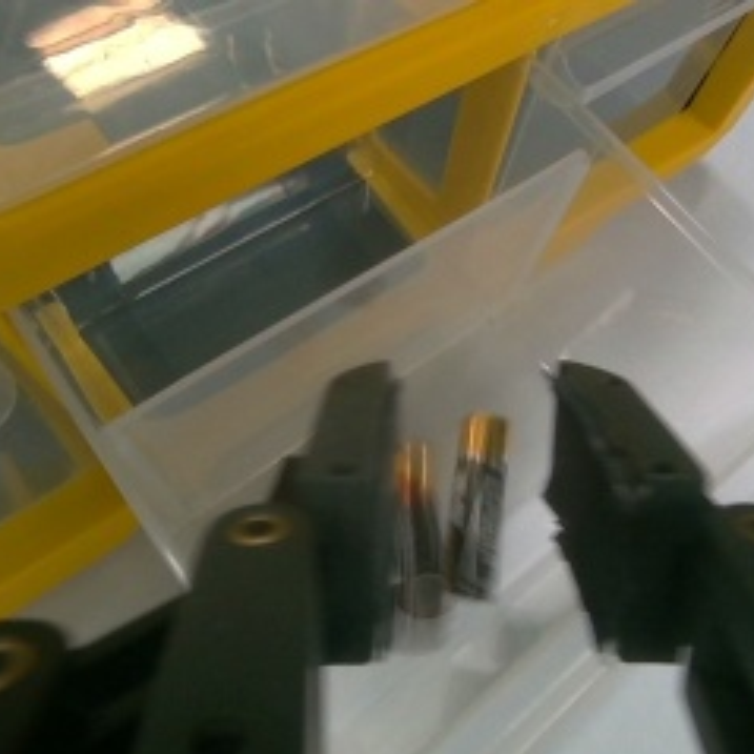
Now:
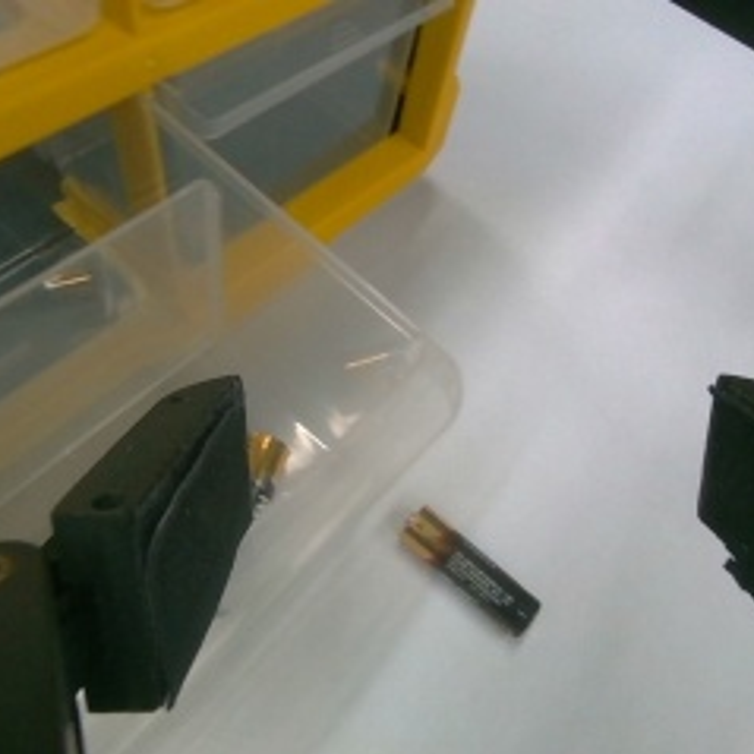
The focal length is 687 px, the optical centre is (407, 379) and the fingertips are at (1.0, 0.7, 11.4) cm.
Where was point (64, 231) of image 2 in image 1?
[357, 182]
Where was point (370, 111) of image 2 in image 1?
[661, 88]
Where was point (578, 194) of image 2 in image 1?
out of view
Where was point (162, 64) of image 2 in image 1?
[563, 22]
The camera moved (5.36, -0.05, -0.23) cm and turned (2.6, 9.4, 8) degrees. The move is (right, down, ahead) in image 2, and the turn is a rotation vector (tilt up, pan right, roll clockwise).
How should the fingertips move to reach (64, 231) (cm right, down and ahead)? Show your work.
In image 1: (357, 182)
Lens distortion: small
Corrected for the turn = (357, 182) rotated by (-2.6, -9.4, -8) degrees = (217, 227)
Disparity in x = 217 - 64 = 153 px
Pixels from centre = 217 - 407 = -190 px
Depth = (focal length × move right - pixels from centre × move ahead) / disparity = (687 × 5.36 - (-190) × (-0.23)) / 153 = (3682.32 - 43.7) / 153 = 3638.62 / 153 = 23.8 cm
Right of the camera = (x - centre x) × depth / focal length = (64 - 407) × 23.8 / 687 = -11.9 cm
Down from the camera = (y - centre y) × depth / focal length = (231 - 379) × 23.8 / 687 = -5.1 cm
Offset = (right, down, depth) - fingertips = (-11.9, -5.1, 23.8) - (1.0, 0.7, 11.4) = (-12.9, -5.8, 12.4) cm
Between the fingers? no
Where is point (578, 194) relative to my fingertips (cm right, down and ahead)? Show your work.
In image 1: out of view, so can't triangulate
Estimated depth ≈ 32.8 cm
Right of the camera = (x - centre x) × depth / focal length = (578 - 407) × 32.8 / 687 = 8.2 cm
Down from the camera = (y - centre y) × depth / focal length = (194 - 379) × 32.8 / 687 = -8.8 cm
Offset = (right, down, depth) - fingertips = (8.2, -8.8, 32.8) - (1.0, 0.7, 11.4) = (7.2, -9.5, 21.4) cm
Between the fingers? no
